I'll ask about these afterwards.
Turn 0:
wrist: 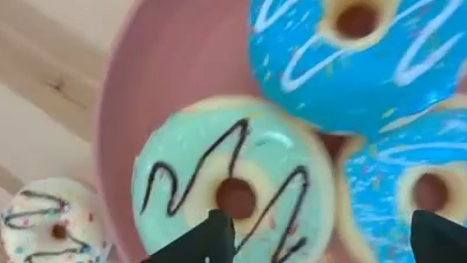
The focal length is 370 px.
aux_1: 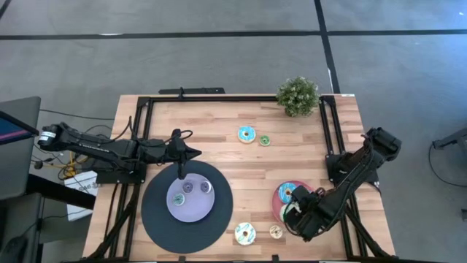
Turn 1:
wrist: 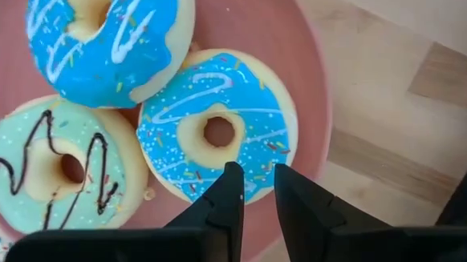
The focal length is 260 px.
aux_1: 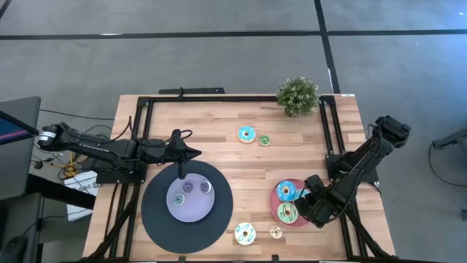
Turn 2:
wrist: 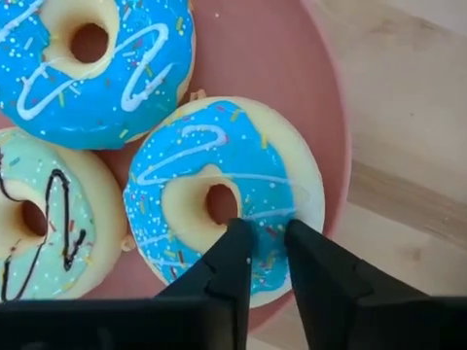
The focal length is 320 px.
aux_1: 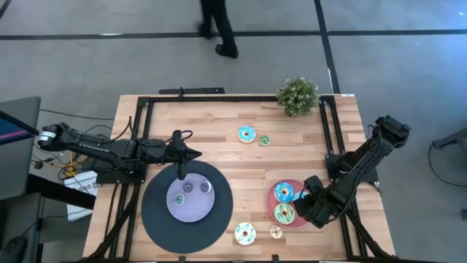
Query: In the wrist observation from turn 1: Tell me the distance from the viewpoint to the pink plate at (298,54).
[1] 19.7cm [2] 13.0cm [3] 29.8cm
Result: 2
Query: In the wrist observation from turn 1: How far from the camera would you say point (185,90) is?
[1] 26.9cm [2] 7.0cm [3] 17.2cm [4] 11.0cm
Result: 4
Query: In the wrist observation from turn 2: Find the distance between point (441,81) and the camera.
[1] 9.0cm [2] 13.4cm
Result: 2
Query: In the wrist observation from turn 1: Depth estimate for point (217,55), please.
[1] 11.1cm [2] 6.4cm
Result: 1
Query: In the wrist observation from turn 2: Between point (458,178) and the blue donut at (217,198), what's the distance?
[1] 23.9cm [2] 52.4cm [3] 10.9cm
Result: 3
